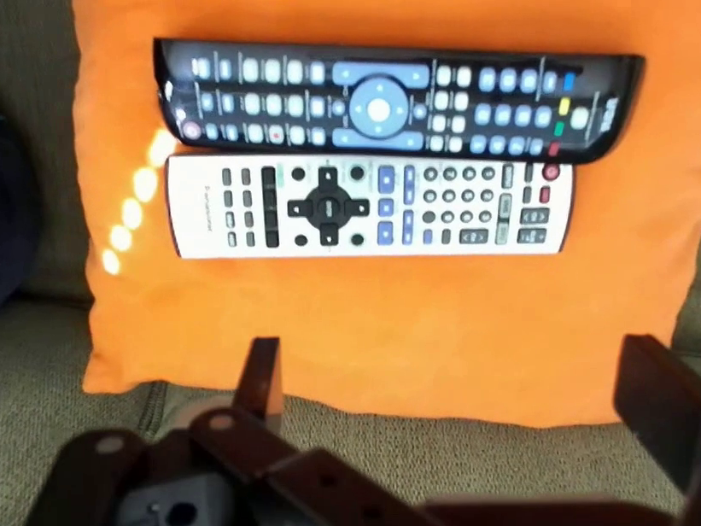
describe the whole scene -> A black remote and a white one lie next to each other on bright orange fabric, which rests on a grey-brown textured surface. Dark gripper parts show along the bottom of the view, and a row of bright light spots falls on the left of the fabric.
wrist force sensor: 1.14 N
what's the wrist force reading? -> The wrist force sensor reads 1.14 N.
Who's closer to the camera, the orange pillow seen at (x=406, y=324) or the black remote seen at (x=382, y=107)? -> The black remote
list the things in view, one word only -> Remotes
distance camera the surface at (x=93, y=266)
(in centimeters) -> Around 36.3 cm
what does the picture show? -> It shows two remote controls lying side by side on an orange cushion, with parts of a dark gripper in the foreground.
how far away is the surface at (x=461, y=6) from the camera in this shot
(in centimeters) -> Around 27.3 cm
